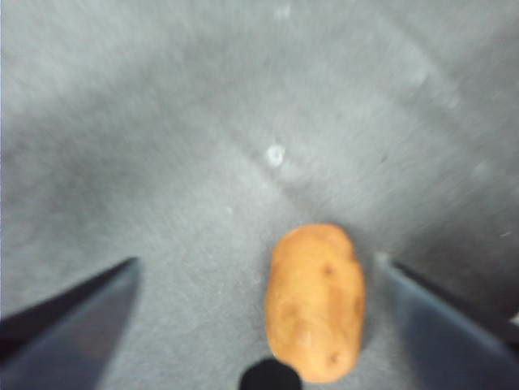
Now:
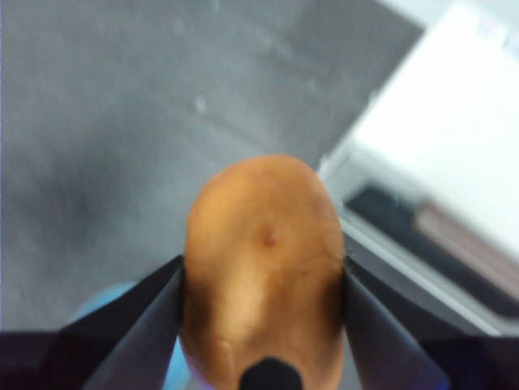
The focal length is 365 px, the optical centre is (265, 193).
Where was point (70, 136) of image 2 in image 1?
[51, 158]
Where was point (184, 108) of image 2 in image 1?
[248, 159]
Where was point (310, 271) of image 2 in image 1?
moved
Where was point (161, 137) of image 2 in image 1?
[193, 200]
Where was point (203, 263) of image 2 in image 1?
moved
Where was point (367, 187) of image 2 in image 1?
out of view
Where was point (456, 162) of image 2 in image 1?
out of view
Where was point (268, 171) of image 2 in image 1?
moved
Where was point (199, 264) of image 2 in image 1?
moved
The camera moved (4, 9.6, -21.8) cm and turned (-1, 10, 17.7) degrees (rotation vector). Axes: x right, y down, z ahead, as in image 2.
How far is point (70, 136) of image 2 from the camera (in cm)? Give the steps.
Match in image 1: (51, 158)
Lens distortion: small
With the camera's turn undone = (51, 158) rotated by (1, -10, -17.7) degrees = (-46, 233)
Disparity in x = -46 - 70 = -116 px
Pixels from centre = -46 - 265 = -311 px
Depth = (focal length * move right - pixels from centre * move ahead) / disparity = (365 * 4 - (-311) * (-21.8)) / (-116) = (1460 - 6779.8) / (-116) = -5319.8 / (-116) = 45.9 cm
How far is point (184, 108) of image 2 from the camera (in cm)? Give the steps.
Match in image 1: (248, 159)
Lens distortion: small
With the camera's turn undone = (248, 159) rotated by (1, -10, -17.7) degrees = (173, 169)
Disparity in y = 169 - 108 = 61 px
Pixels from centre = 169 - 193 = -24 px
Depth = (focal length * move down - pixels from centre * move ahead) / disparity = (365 * 9.6 - (-24) * (-21.8)) / 61 = (3504 - 523.2) / 61 = 2980.8 / 61 = 48.9 cm
